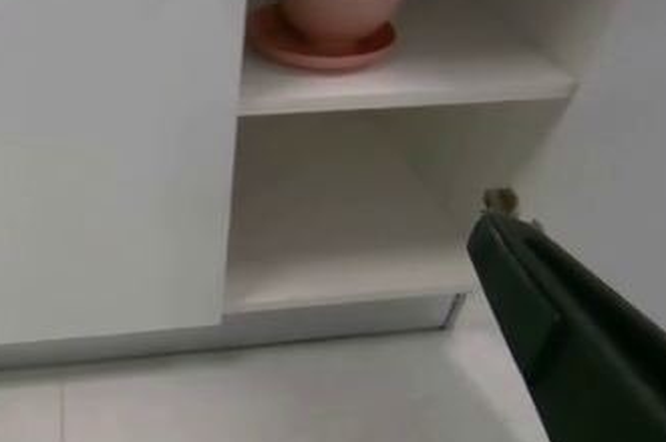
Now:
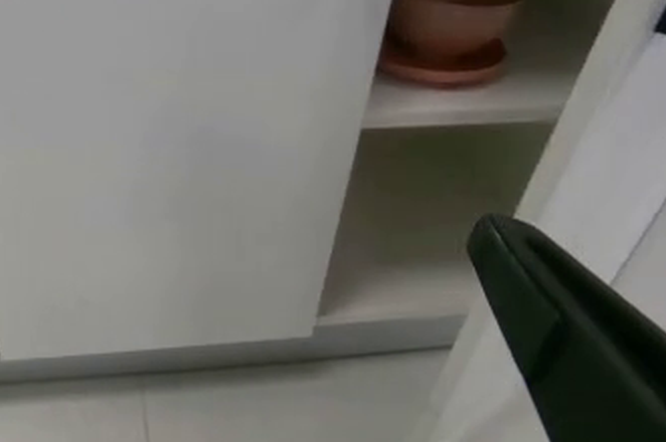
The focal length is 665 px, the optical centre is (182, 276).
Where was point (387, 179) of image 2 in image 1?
[313, 170]
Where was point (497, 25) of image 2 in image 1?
[386, 8]
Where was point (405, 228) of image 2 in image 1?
[326, 217]
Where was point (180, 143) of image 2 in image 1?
[53, 133]
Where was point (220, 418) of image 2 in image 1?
[134, 408]
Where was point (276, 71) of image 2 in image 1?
[140, 59]
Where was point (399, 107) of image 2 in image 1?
[280, 94]
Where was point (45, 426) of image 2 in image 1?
out of view
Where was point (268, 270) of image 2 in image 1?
[165, 259]
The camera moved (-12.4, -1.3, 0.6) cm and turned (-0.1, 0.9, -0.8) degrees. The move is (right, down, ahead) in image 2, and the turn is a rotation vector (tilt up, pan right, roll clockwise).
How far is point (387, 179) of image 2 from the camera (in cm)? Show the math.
Same point in image 1: (313, 170)
Lens distortion: small
Without the rotation = (313, 170) rotated by (0.1, -0.9, 0.8) degrees = (304, 171)
Parallax in x = 304 - 387 = -83 px
Pixels from centre = 304 - 182 = 122 px
Depth = (focal length * move right - pixels from centre * move ahead) / parallax = (665 * (-12.4) - 122 * 0.6) / (-83) = (-8246 - 73.2) / (-83) = -8319.2 / (-83) = 100.2 cm
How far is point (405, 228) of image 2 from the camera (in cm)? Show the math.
Same point in image 1: (326, 217)
Lens distortion: small
Without the rotation = (326, 217) rotated by (0.1, -0.9, 0.8) degrees = (316, 218)
Parallax in x = 316 - 405 = -89 px
Pixels from centre = 316 - 182 = 134 px
Depth = (focal length * move right - pixels from centre * move ahead) / parallax = (665 * (-12.4) - 134 * 0.6) / (-89) = (-8246 - 80.4) / (-89) = -8326.4 / (-89) = 93.6 cm
